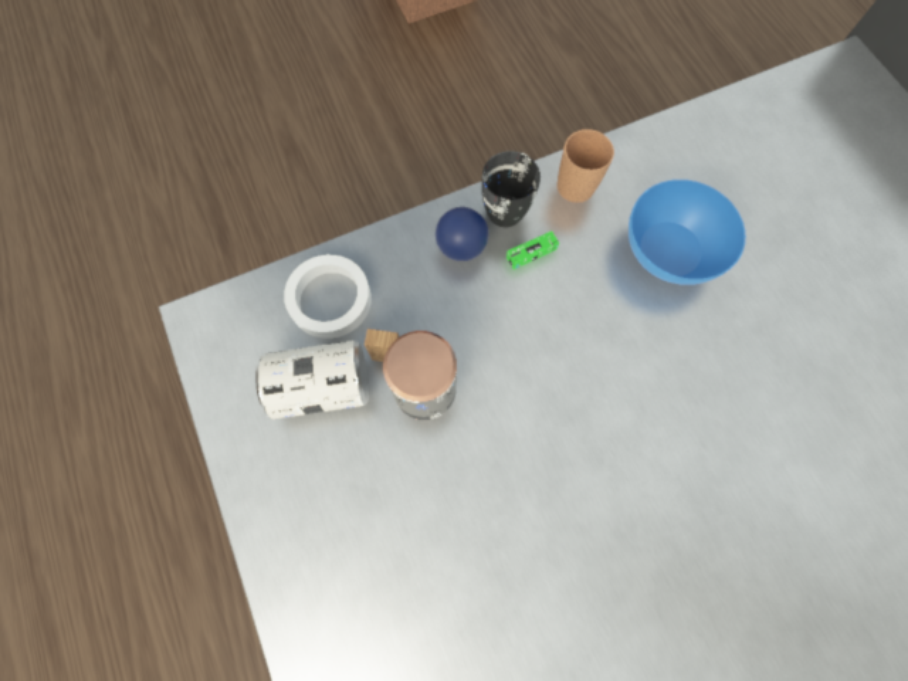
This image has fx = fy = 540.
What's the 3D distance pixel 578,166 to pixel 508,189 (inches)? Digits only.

4

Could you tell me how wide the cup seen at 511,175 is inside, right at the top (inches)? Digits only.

3

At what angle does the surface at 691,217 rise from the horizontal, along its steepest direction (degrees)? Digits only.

49

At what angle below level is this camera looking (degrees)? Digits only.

71

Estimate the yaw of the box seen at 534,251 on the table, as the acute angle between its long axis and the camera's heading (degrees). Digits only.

62

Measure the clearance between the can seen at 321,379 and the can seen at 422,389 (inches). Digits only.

1

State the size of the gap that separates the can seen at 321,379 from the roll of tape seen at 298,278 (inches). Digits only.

1

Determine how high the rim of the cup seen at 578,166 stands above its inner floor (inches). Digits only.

3

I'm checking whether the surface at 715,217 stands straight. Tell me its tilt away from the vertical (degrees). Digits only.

28

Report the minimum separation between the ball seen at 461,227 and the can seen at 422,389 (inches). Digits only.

5

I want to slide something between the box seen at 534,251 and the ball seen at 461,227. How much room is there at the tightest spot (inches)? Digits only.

1

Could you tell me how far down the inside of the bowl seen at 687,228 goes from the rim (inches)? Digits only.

2

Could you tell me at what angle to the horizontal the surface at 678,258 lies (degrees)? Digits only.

0

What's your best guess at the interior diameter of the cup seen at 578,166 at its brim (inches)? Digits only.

2

